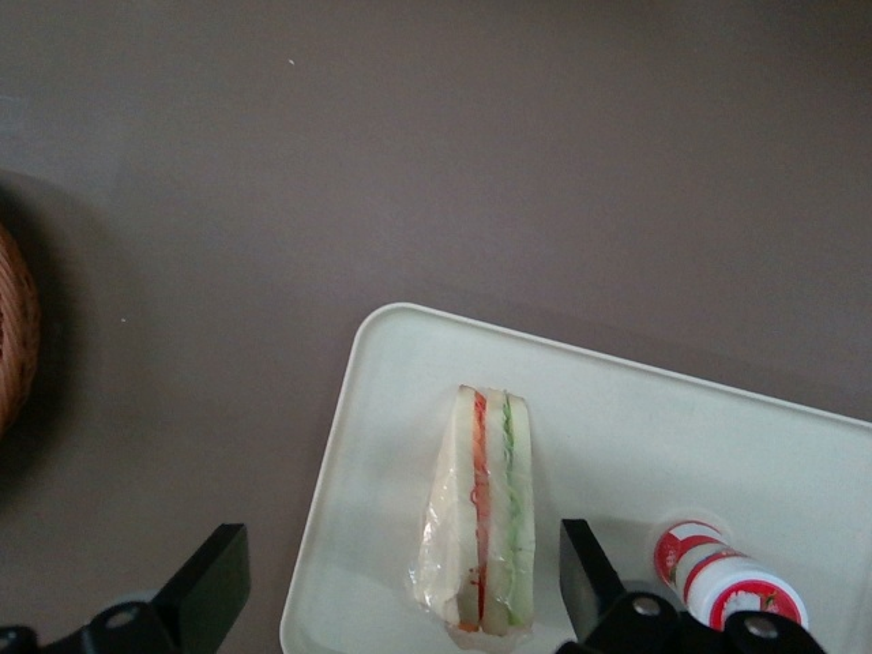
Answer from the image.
### left shift needed to align gripper with the round reddish-brown wicker basket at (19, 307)?
Yes

### Tell me which way, left or right, the TCP should go for the tray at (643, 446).
Right

### how far in front of the tool tip is the round reddish-brown wicker basket, along the approach
A rough figure will do.
18 cm

